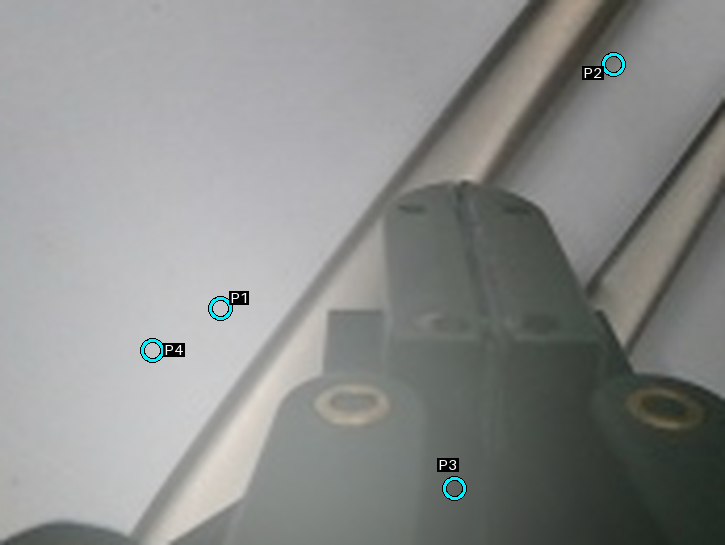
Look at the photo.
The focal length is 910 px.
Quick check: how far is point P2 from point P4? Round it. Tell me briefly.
Close to 0.07m.
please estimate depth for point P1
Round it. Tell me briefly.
0.11m or so.
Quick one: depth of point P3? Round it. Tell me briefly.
Close to 0.07m.
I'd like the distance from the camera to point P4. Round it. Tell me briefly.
0.11m, roughly.
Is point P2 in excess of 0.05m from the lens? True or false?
true
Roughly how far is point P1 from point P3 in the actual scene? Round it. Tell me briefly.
Somewhere around 0.05m.
